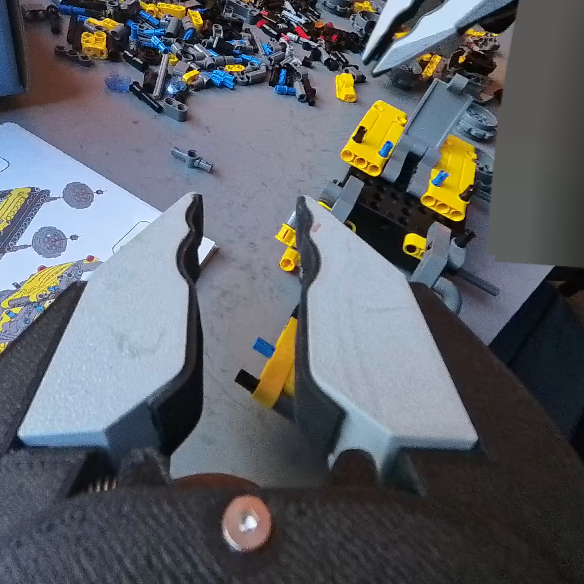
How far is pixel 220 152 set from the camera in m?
0.230

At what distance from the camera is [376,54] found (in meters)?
0.322

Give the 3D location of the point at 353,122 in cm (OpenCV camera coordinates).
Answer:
(4.5, -12.6, 29.4)

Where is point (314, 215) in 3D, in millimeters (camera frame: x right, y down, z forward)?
(6, -23, 118)

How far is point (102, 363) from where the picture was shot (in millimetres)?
74

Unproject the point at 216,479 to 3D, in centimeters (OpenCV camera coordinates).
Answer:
(-2.6, 6.2, 14.7)

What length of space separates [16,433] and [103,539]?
0.082 ft

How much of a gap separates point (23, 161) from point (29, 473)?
17.5 centimetres

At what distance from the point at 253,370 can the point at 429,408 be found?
0.351ft

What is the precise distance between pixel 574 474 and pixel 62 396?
79mm

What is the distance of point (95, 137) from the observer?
20.3cm

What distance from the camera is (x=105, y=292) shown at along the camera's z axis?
8.8 cm

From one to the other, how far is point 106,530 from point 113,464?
0.053 feet

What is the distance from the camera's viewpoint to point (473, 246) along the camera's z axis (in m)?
0.264

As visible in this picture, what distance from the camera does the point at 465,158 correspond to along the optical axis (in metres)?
0.250

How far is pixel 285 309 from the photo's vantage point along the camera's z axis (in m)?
0.192

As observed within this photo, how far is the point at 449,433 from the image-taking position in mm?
70
